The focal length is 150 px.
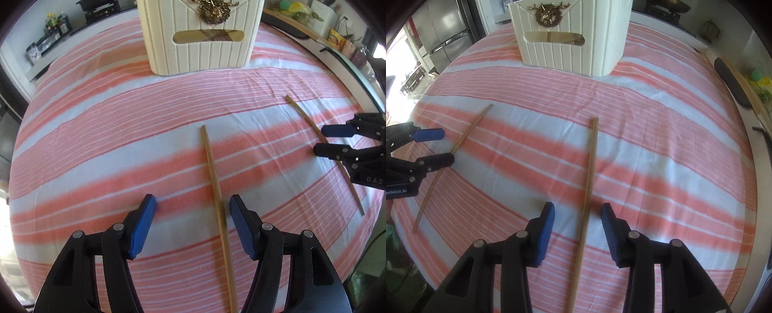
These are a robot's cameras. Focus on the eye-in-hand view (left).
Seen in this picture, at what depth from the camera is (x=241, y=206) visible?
0.313ft

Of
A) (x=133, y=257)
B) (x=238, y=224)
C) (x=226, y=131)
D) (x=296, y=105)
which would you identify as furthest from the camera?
(x=296, y=105)

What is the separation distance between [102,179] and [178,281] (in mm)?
117

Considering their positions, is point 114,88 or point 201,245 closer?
point 201,245

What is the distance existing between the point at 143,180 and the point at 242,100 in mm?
143

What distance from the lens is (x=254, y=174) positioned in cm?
12.8

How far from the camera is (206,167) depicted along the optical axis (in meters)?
0.132

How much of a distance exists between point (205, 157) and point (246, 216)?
67 mm

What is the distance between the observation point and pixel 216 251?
104mm

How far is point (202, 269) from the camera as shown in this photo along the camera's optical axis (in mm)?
97

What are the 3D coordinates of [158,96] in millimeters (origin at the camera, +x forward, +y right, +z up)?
(165, -41, 77)

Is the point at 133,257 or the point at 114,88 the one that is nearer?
the point at 133,257

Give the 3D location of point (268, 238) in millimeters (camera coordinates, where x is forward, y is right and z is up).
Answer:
(62, 40, -41)

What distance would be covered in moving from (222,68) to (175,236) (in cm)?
22.2

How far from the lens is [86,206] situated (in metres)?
0.115

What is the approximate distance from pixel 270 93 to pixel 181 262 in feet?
0.734

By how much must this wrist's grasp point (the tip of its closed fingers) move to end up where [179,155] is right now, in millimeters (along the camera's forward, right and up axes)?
(5, -11, 38)

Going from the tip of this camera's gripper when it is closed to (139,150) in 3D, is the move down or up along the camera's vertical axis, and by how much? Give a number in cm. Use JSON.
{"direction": "up", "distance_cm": 4.4}

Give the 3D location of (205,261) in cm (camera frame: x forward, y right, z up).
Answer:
(10.1, 1.1, -8.3)

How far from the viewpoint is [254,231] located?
7.0 cm

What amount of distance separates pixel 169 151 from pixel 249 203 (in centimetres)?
8.6

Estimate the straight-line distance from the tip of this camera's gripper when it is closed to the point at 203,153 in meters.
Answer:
0.042

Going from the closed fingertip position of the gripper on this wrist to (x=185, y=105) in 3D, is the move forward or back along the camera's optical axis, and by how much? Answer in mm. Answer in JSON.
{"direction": "forward", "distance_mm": 29}

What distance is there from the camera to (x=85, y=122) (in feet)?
0.502

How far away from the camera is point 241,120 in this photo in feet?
0.498

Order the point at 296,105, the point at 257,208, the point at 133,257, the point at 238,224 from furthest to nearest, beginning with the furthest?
the point at 296,105 → the point at 257,208 → the point at 238,224 → the point at 133,257
